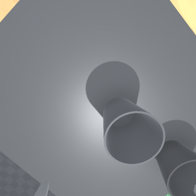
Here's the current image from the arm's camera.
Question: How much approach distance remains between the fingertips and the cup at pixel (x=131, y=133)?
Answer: 22.1 centimetres

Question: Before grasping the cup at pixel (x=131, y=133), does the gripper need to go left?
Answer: nope

